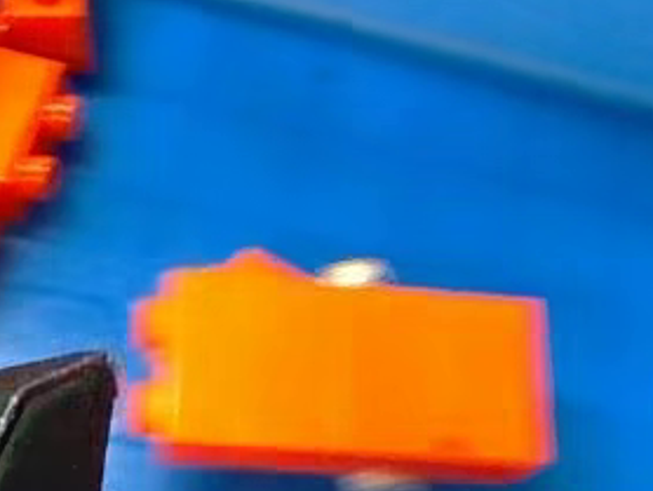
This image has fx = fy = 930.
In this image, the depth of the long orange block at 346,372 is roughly 15 centimetres.
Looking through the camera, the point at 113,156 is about 20 centimetres away.
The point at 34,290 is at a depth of 18 centimetres.
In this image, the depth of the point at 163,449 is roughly 14 centimetres.
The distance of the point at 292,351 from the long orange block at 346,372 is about 1 centimetre.
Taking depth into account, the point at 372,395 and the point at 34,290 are 7 centimetres apart.
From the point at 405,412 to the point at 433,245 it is 6 centimetres.
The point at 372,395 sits 15 centimetres from the camera.
